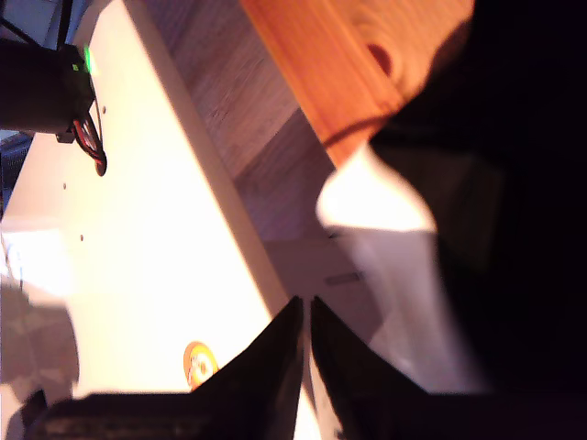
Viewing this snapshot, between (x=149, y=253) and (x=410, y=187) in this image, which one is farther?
(x=149, y=253)

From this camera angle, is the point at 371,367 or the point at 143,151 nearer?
the point at 371,367

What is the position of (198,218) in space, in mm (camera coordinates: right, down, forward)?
(-61, -1, 252)

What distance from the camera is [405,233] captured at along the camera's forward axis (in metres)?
0.172

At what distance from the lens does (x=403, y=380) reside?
0.269ft

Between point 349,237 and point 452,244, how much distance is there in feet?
0.158

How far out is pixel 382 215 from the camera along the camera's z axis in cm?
17.8

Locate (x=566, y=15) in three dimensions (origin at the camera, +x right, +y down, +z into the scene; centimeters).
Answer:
(8.2, -6.3, 12.7)

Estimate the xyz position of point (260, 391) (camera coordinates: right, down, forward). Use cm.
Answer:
(-0.7, 3.2, 7.7)

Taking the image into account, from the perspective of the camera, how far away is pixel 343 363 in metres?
0.088

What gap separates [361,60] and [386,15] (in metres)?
0.020

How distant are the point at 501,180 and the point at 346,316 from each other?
92 mm

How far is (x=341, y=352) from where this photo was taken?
9.3 cm

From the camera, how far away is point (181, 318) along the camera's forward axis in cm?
26.6

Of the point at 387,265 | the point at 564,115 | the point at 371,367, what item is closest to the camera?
the point at 371,367

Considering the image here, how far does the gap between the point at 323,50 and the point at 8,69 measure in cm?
21.3

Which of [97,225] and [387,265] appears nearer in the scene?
[387,265]

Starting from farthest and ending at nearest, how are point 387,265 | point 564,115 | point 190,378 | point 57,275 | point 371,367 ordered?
point 57,275 → point 190,378 → point 387,265 → point 564,115 → point 371,367

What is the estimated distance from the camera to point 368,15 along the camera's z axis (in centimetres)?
17.7

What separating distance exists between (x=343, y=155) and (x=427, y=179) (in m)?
0.042

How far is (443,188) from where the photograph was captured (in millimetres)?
160

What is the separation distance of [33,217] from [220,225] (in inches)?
11.51

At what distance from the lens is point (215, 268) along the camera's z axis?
0.802ft
